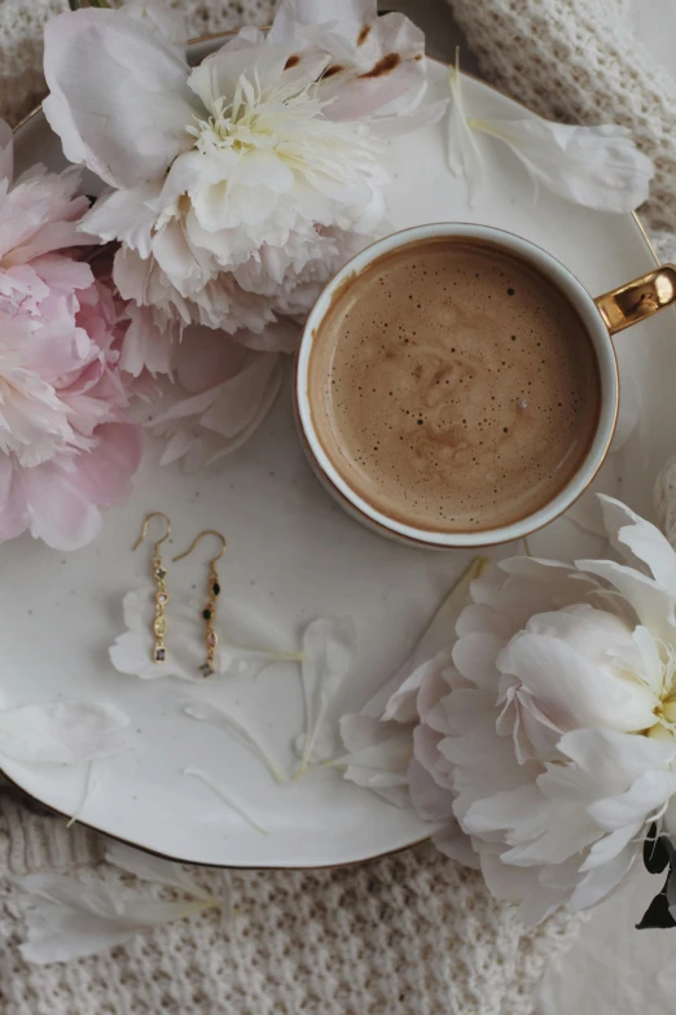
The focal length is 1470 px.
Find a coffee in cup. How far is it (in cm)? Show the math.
Pixel: (453, 385)
Edge pixels: (365, 271), (544, 504)
Apparent span = sqrt((544 - 365)**2 + (504 - 271)**2) = 294 px
Real span ~ 7.8 cm
Depth = focal length * real span / apparent span = 1470 * 7.8 / 294 = 39.0 cm
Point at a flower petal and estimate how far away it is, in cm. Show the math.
Pixel: (579, 161)
Edge pixels: (470, 119), (649, 188)
Apparent span = sqrt((649 - 470)**2 + (188 - 119)**2) = 192 px
Real span ~ 5.2 cm
Depth = focal length * real span / apparent span = 1470 * 5.2 / 192 = 39.8 cm
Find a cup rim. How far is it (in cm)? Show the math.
Pixel: (589, 326)
Edge pixels: (431, 546), (501, 230)
Apparent span = sqrt((501 - 431)**2 + (546 - 230)**2) = 324 px
Real span ~ 8.3 cm
Depth = focal length * real span / apparent span = 1470 * 8.3 / 324 = 37.7 cm
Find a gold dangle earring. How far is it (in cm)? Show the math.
Pixel: (159, 586)
Edge pixels: (154, 511), (161, 661)
Apparent span = sqrt((161 - 154)**2 + (661 - 511)**2) = 150 px
Real span ~ 4.1 cm
Depth = focal length * real span / apparent span = 1470 * 4.1 / 150 = 40.2 cm
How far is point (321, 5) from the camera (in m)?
0.36
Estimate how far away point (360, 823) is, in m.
0.40
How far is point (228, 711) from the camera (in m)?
0.40
